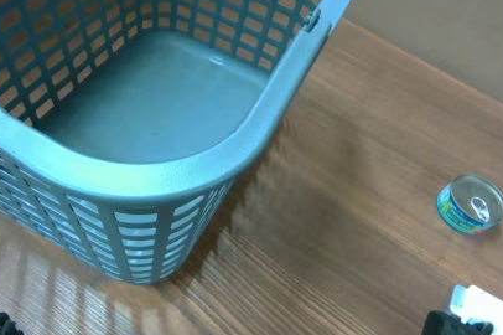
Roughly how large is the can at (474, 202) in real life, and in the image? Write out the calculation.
Physical size: about 8.2 cm
Edges: (450, 227), (493, 184)
Apparent size = sqrt((493 - 450)^2 + (227 - 184)^2) = 61 px
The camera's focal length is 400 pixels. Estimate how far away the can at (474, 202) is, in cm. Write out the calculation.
Distance from the camera = focal length * physical size / apparent size = 400 * 8.2 / 61 = 53.8 cm
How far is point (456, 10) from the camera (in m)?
0.64
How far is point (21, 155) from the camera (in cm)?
15.9
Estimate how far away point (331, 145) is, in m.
0.57
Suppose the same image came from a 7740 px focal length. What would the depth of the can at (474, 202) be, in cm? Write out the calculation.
Distance from the camera = focal length * physical size / apparent size = 7740 * 8.2 / 61 = 1040.5 cm
